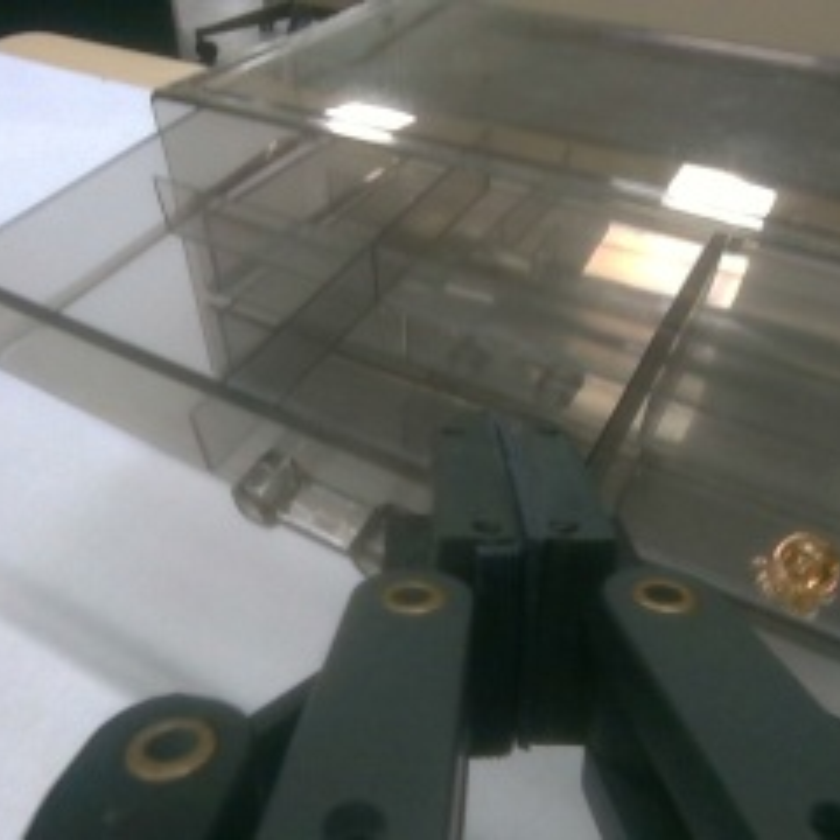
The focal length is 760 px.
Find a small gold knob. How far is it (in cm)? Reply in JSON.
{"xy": [796, 575], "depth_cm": 13.2}
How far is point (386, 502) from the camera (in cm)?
11.6
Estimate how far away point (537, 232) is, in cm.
18.6
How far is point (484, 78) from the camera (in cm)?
24.0
